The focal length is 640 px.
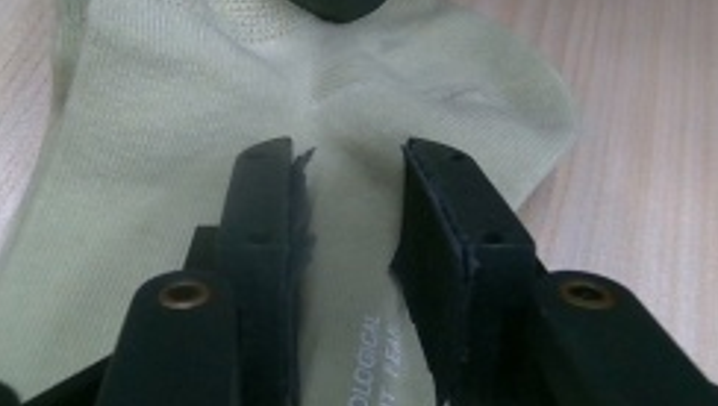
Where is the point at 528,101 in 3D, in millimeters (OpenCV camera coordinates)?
(31, -19, 122)

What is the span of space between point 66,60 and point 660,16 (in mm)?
143

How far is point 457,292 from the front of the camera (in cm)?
7.3

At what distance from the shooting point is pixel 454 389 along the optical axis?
76 millimetres

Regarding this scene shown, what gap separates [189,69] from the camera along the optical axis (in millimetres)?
98

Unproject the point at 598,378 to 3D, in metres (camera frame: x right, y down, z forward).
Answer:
(0.020, 0.015, 0.059)

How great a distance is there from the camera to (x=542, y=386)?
7.0cm

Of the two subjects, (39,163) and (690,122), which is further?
(690,122)

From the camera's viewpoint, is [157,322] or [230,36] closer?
[157,322]

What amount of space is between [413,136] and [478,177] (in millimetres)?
21

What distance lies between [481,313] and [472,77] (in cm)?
6.1

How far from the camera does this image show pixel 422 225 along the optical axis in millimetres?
85

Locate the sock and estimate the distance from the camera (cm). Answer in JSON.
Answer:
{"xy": [148, 125], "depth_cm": 9.6}

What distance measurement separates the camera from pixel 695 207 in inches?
5.68

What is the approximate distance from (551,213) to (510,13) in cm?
5.0

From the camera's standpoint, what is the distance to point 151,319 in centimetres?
6.1

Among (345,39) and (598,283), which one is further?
(345,39)

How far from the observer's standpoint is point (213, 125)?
3.90 inches
